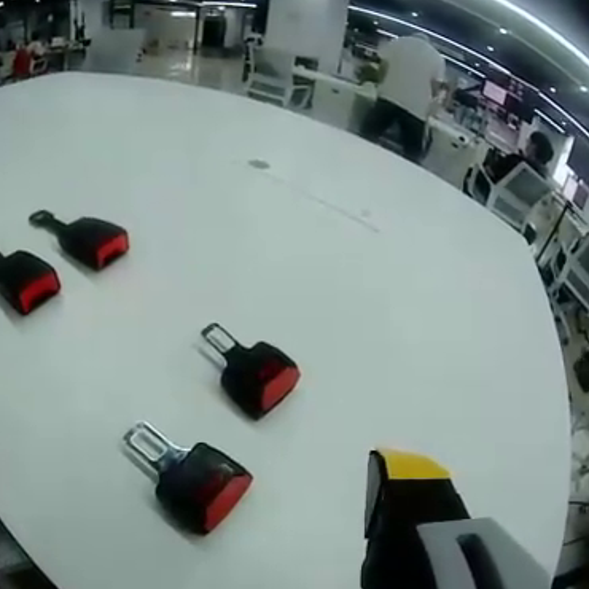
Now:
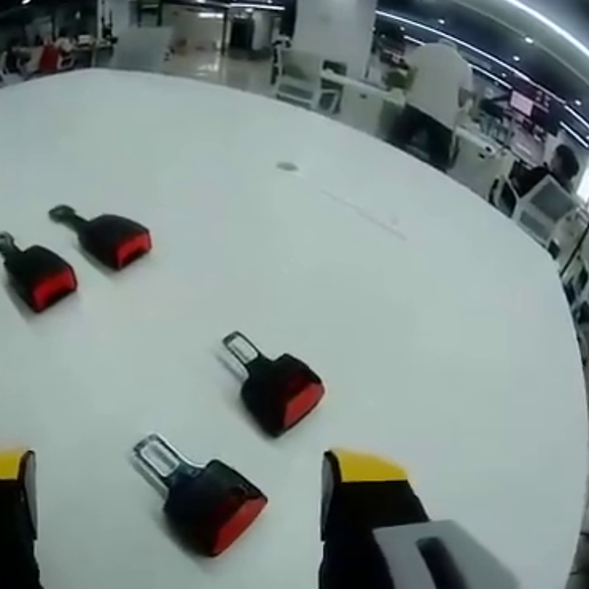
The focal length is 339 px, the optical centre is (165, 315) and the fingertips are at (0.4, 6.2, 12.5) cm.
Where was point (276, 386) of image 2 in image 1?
[253, 372]
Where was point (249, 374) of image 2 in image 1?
[227, 363]
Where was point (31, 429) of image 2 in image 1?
[22, 425]
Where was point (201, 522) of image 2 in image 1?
[191, 502]
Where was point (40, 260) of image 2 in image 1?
[24, 265]
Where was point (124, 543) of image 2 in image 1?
[118, 526]
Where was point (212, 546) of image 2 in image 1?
[203, 524]
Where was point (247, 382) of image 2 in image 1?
[226, 370]
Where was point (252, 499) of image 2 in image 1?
[237, 477]
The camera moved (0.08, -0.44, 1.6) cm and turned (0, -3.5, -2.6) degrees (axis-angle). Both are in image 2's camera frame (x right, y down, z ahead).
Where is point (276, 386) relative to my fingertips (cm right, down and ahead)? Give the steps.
In image 1: (253, 372)
Lens distortion: small
With the camera's turn undone = (253, 372) rotated by (0, 3.5, 2.6) degrees = (273, 377)
Parallax in y = 377 - 386 = -9 px, too small to triangulate
Depth by eye ≈ 23.2 cm
Right of the camera ≈ 8.0 cm
Down from the camera ≈ 5.1 cm
From the fingertips = (right, down, depth) - fingertips = (8.0, 5.1, 23.2) - (0.4, 6.2, 12.5) = (7.6, -1.1, 10.7) cm
Between the fingers? no
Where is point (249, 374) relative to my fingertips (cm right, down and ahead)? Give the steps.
In image 1: (227, 363)
Lens distortion: small
With the camera's turn undone = (227, 363) rotated by (0, 3.5, 2.6) degrees = (246, 367)
Parallax in y = 367 - 374 = -7 px, too small to triangulate
Depth by eye ≈ 25.2 cm
Right of the camera ≈ 6.4 cm
Down from the camera ≈ 4.5 cm
From the fingertips = (right, down, depth) - fingertips = (6.4, 4.5, 25.2) - (0.4, 6.2, 12.5) = (6.0, -1.7, 12.7) cm
Between the fingers? no
